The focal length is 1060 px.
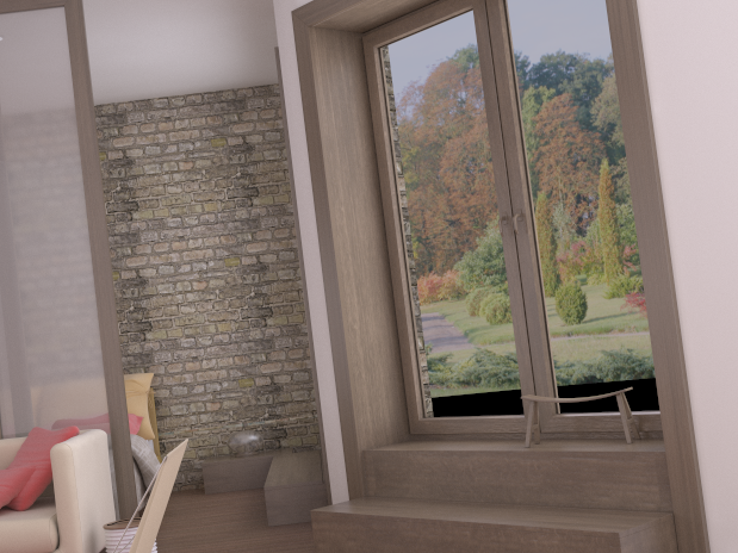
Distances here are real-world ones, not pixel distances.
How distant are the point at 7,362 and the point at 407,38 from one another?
281cm

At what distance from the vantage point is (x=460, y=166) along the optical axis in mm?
5474

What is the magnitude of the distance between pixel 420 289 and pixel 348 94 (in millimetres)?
1138

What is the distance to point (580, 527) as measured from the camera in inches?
164

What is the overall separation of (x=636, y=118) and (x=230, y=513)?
13.3 ft

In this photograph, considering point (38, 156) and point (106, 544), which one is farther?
point (38, 156)

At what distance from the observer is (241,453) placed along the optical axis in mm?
8330

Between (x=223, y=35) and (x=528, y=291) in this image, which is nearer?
(x=528, y=291)

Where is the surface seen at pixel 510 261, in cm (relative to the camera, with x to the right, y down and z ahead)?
(69, -7, 525)

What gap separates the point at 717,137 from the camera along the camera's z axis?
4069 millimetres

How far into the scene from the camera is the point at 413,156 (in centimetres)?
571

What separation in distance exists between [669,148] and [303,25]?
7.52 ft

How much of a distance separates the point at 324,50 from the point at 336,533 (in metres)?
2.55

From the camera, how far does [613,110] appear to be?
4815 mm

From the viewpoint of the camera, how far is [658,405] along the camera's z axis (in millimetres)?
4722

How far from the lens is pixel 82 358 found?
577cm

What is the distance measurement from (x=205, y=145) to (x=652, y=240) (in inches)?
204

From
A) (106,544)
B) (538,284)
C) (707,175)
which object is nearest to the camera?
(707,175)

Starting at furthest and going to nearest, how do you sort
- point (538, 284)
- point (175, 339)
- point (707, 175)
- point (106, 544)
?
point (175, 339)
point (538, 284)
point (106, 544)
point (707, 175)

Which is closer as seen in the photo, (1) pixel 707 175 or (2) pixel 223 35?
(1) pixel 707 175

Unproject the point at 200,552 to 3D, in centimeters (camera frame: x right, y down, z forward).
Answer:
(-92, 152, 575)

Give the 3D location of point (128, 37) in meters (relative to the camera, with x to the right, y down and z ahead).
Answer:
(-1.61, -1.60, 7.01)

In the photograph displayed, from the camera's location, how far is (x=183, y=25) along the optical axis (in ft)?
22.7
